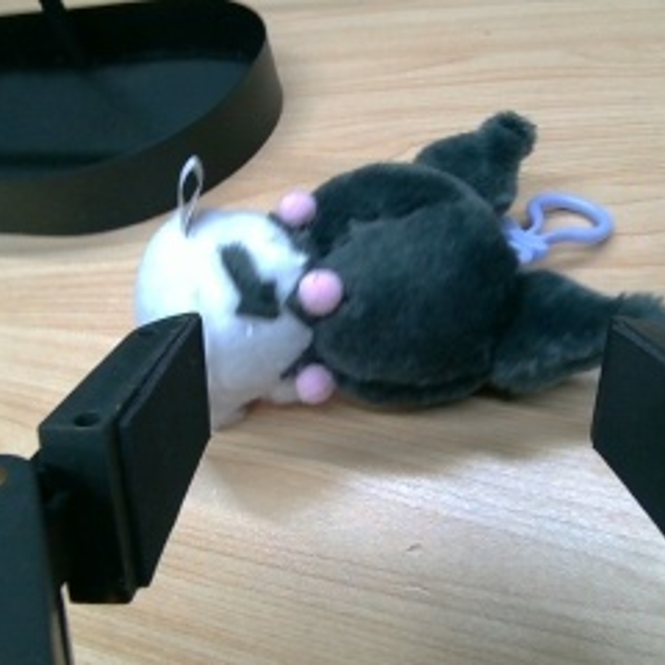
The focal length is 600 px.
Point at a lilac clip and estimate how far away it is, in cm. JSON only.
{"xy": [586, 234], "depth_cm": 19.2}
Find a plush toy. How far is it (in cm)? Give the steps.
Location: (367, 297)
Endpoints: (363, 171), (430, 402)
Size in the image = sqrt((430 - 363)^2 + (402 - 171)^2) = 241 px
Actual size: about 6.1 cm
Depth = focal length * actual size / size in the image = 600 * 6.1 / 241 = 15.2 cm
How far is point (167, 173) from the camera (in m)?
0.237
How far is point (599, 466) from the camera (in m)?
0.146
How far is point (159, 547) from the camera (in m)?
0.078
